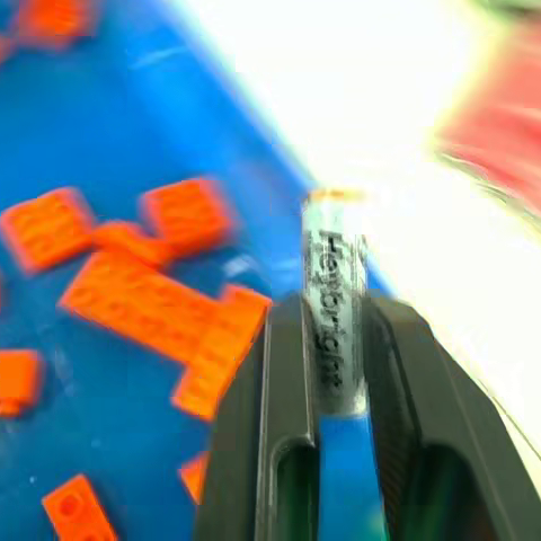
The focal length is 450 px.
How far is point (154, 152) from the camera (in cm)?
23.6
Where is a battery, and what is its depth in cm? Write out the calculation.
Pixel: (333, 222)
Edges: (333, 189), (337, 414)
Apparent size = sqrt((337 - 333)^2 + (414 - 189)^2) = 225 px
Actual size ≈ 4.7 cm
Distance from the camera = focal length * actual size / apparent size = 450 * 4.7 / 225 = 9.4 cm
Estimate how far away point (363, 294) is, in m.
0.093
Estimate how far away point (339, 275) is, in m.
0.092
